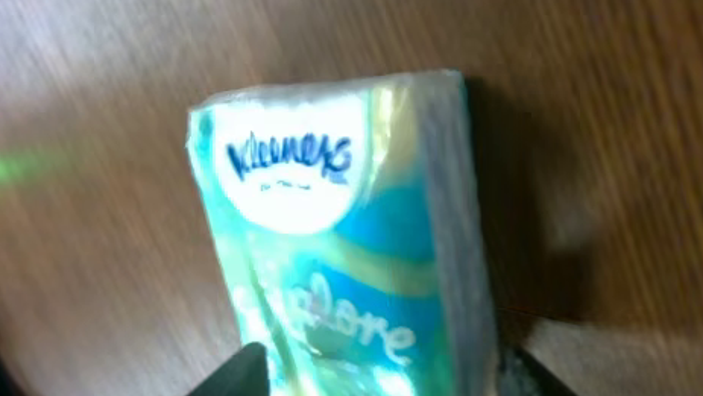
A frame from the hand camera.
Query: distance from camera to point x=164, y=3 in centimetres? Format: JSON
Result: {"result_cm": 12.8}
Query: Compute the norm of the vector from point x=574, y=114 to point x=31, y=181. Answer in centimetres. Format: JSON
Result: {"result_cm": 18.4}
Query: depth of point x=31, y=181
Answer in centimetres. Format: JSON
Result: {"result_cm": 18.4}
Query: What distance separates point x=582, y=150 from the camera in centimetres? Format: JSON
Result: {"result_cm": 9.0}
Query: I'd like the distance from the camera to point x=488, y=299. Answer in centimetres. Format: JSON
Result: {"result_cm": 9.9}
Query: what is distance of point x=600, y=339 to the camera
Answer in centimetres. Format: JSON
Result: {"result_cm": 9.9}
